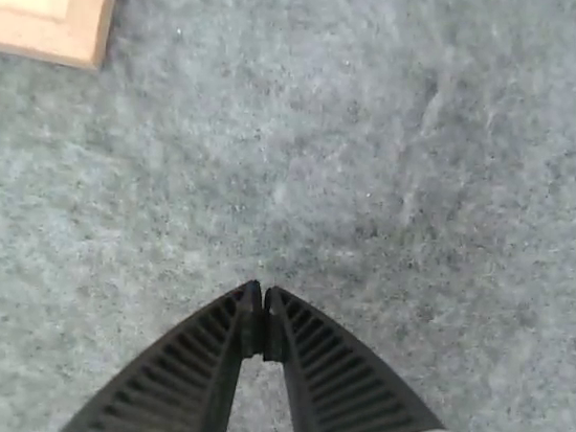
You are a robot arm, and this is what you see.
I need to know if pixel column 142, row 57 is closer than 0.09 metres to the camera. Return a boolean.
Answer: false
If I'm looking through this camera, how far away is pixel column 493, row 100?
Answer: ~16.8 centimetres
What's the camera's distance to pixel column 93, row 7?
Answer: ~14.3 centimetres
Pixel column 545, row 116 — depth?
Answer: ~17.1 centimetres
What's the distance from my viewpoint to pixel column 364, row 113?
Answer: ~16.2 centimetres
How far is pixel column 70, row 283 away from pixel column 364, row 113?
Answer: ~11.0 centimetres
